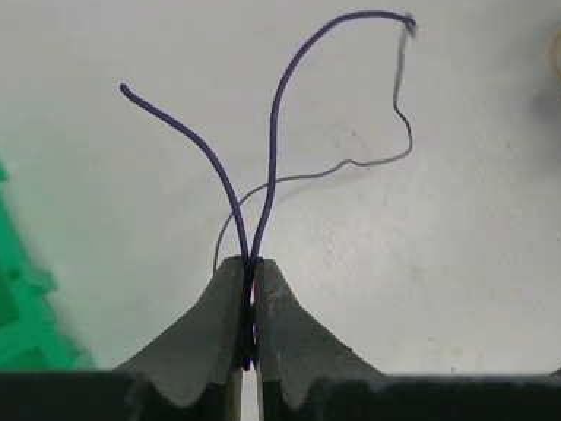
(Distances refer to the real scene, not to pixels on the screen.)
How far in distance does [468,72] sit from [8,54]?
0.363 m

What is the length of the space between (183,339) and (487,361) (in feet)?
1.311

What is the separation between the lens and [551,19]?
1.617 ft

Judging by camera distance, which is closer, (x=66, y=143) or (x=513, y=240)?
(x=66, y=143)

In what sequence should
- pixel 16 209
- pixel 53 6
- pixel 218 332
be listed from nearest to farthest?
pixel 218 332 → pixel 16 209 → pixel 53 6

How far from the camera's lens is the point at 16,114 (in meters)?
0.415

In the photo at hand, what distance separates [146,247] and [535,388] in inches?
15.63

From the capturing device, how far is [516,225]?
0.459 m

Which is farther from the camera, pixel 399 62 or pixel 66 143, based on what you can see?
pixel 399 62

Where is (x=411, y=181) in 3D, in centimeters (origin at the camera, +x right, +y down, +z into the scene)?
(10.2, -2.2, 45.2)

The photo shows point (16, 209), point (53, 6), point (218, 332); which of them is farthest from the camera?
point (53, 6)

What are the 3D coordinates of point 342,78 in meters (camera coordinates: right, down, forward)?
(0.049, -0.105, 0.457)

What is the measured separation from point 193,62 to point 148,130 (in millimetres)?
65

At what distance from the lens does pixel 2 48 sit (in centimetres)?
42.1

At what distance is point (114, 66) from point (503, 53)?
0.317 meters

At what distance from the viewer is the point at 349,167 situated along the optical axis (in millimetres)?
446

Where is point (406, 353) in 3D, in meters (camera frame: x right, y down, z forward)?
(0.093, 0.106, 0.430)

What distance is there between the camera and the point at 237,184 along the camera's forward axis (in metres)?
0.431

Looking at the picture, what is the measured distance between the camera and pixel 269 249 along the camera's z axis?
1.401 feet

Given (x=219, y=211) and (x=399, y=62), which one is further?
(x=399, y=62)

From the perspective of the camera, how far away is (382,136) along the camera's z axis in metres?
0.454

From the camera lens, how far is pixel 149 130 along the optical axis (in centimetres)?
42.8

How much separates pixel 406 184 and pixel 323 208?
69mm
